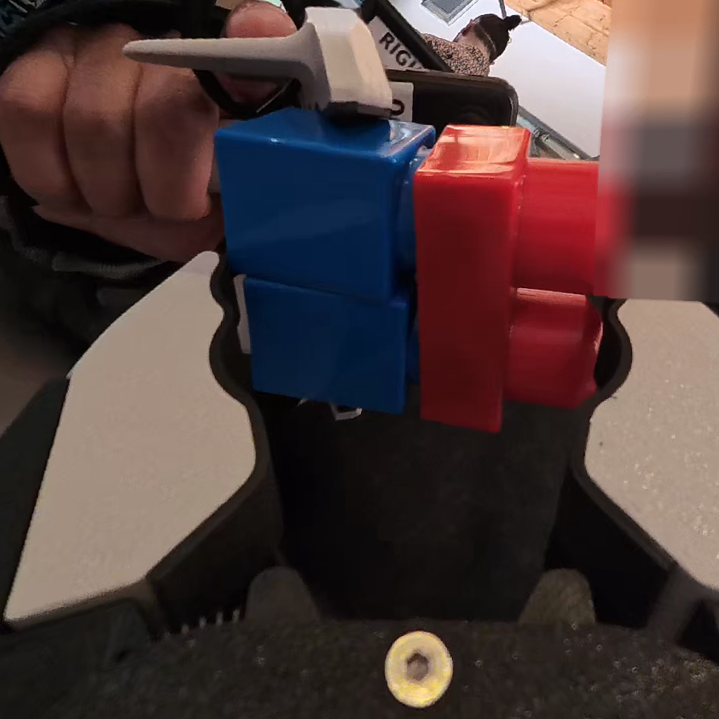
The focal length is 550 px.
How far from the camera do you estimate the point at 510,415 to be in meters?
0.412

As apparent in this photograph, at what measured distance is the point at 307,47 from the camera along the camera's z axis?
0.389ft

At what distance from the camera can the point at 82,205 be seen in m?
0.195

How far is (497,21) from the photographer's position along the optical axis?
2.567 metres

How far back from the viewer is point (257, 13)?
0.433 ft

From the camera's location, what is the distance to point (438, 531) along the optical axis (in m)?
0.423

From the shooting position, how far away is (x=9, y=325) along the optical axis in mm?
324

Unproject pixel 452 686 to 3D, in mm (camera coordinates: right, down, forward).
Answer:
(9, 28, 52)

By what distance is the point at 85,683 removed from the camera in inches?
2.35

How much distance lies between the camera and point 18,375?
0.992 ft

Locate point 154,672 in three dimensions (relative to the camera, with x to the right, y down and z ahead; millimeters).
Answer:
(-17, 27, 56)
